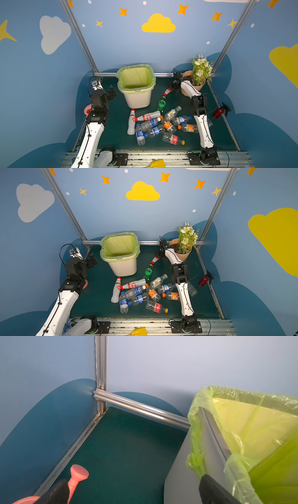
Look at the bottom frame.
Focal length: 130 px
Operator: what's the forward distance to the bin located at (178, 473) from the fingertips along the gripper's pointing direction
Robot: ~0.130m
Operator: What's the depth of the pink watering can located at (77, 474) in this frame?
Robot: ~0.266m
Operator: How far do the fingertips need to slide left or right to match up with the pink watering can located at (77, 474)?
Robot: left 0.108m
Operator: To grab the bin located at (178, 473), do I steer left or right?
Robot: right
